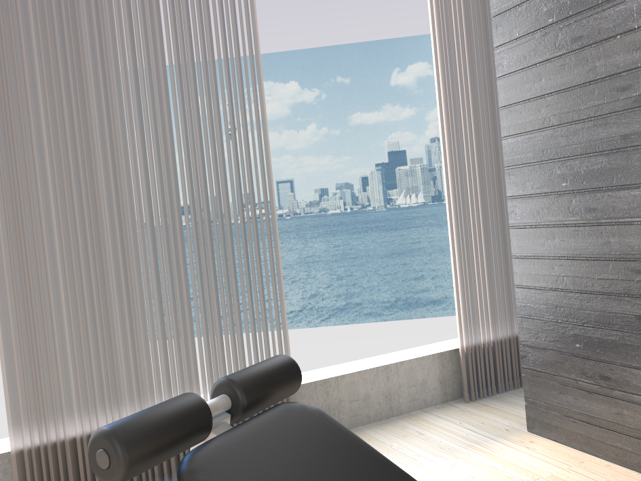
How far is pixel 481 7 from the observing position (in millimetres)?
3116

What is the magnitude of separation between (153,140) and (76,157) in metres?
0.30

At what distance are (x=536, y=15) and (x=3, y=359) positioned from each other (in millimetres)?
2354

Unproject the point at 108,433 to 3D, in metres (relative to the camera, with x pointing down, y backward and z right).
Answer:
(0.27, -0.82, -0.29)

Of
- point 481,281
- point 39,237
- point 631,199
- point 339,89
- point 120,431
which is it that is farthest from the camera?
point 339,89

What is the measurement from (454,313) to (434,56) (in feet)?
97.7

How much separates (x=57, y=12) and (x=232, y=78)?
696 mm

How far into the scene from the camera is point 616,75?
206 cm

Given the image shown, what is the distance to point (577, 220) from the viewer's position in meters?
2.26

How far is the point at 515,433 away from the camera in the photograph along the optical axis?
260 cm

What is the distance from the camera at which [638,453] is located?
2137mm

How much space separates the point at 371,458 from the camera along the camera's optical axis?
3.29 feet

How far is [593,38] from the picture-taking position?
6.94ft

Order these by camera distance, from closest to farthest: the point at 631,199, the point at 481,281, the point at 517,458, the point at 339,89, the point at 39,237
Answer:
the point at 631,199, the point at 39,237, the point at 517,458, the point at 481,281, the point at 339,89

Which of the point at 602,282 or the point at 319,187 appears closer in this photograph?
the point at 602,282

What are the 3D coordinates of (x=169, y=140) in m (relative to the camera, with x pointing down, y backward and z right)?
(-0.40, -2.39, -0.60)

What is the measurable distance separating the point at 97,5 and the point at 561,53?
69.7 inches

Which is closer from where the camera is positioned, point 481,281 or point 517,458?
point 517,458

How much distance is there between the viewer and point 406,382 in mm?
2980

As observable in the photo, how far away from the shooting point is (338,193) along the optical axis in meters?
31.7

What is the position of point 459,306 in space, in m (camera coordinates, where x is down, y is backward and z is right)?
(0.33, -3.03, 0.70)

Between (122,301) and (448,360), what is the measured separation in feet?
5.45

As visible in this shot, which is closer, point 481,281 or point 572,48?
point 572,48
